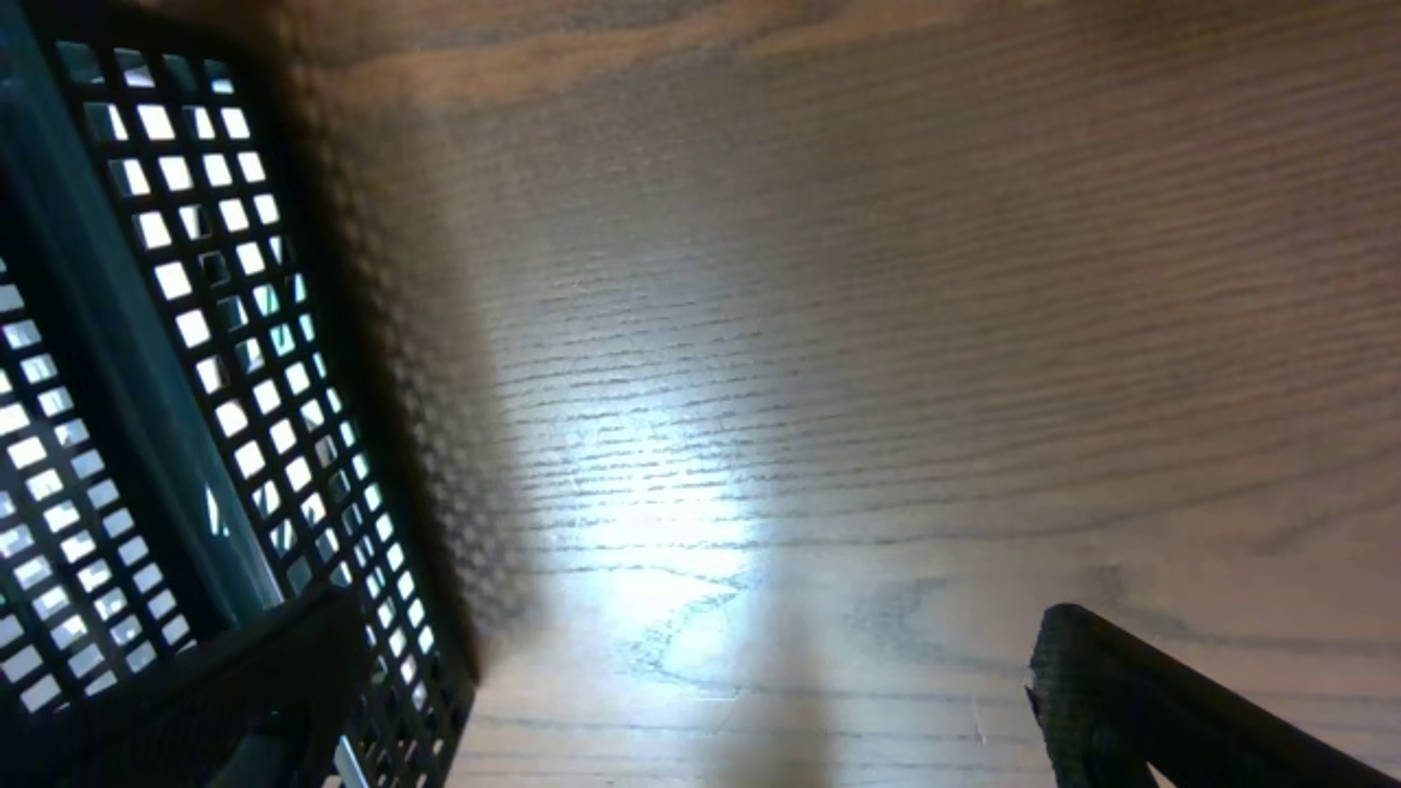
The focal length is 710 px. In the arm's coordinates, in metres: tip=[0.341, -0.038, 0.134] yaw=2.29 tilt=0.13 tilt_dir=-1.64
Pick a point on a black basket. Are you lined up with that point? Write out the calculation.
Black basket: at (139, 152)
Where the gripper would land: (737, 348)
Error right in the image ≈ -0.141 m
Error up in the image ≈ 0.062 m
Image right, in the arm's axes = (cos(yaw), sin(yaw)) = (cos(2.29), sin(2.29)) = (-0.659, 0.752)
Image up, in the arm's axes = (-sin(yaw), cos(yaw)) = (-0.752, -0.659)
Move = error right · image right + error up · image up = -0.141 · (-0.659, 0.752) + 0.062 · (-0.752, -0.659) = (0.046, -0.147) m
Target = tip + move = (0.341, -0.038) + (0.046, -0.147) = (0.387, -0.185) m
Length of the move = √(0.046² + (-0.147)²) = 0.154 m
Lined up (within 0.02 m)? 0.154 ≥ 0.02, so no
